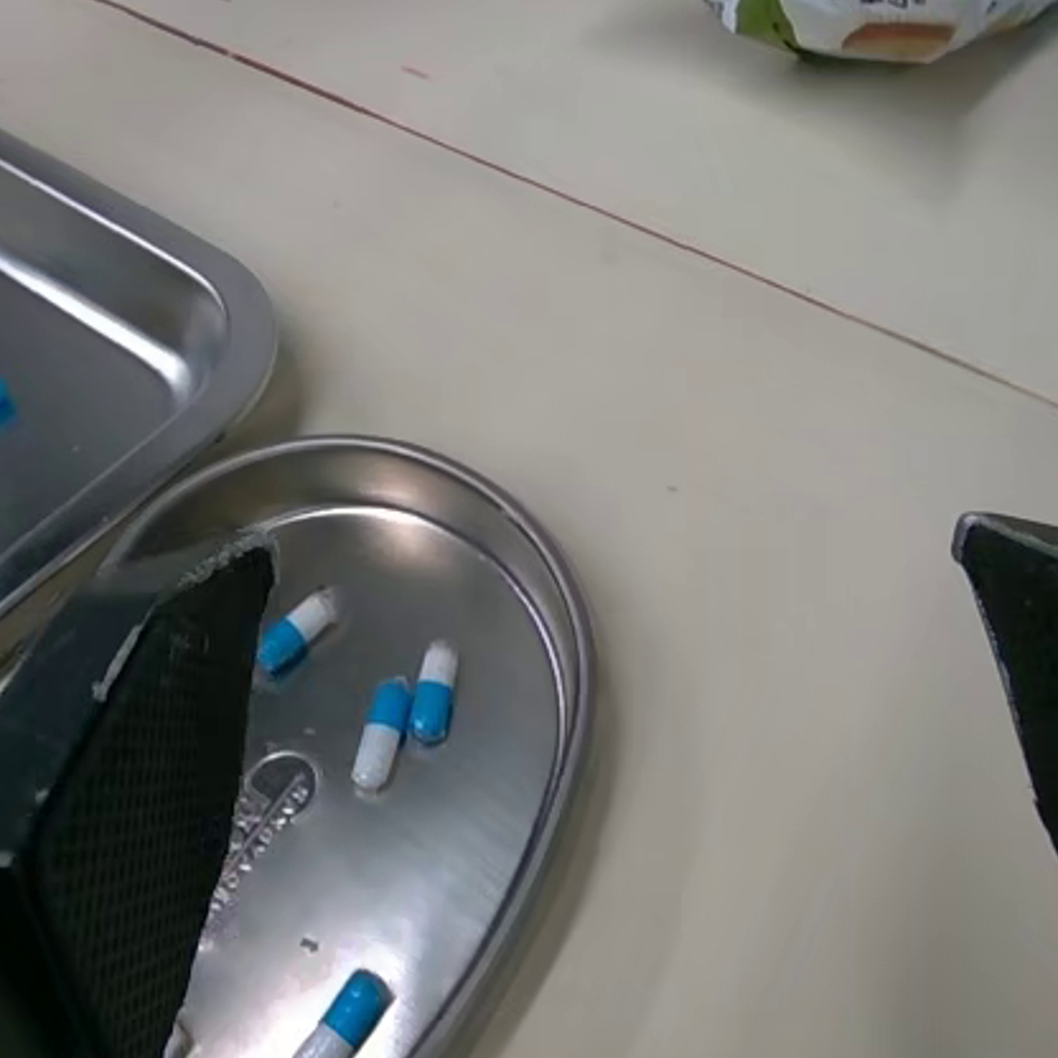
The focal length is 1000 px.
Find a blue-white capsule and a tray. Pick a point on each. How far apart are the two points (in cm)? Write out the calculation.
Blue-white capsule: at (390, 705), depth ≈ 20.1 cm
Tray: at (130, 339), depth ≈ 27.1 cm
Gap in the image plane ≈ 11.7 cm
Depth gap = 27.1 − 20.1 = 7.0 cm
Distance = √(gap in the image plane² + depth gap²) = √(11.7² + 7.0²) = 13.6 cm
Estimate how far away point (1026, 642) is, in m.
0.090
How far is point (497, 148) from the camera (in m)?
0.328
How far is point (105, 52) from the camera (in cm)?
36.3
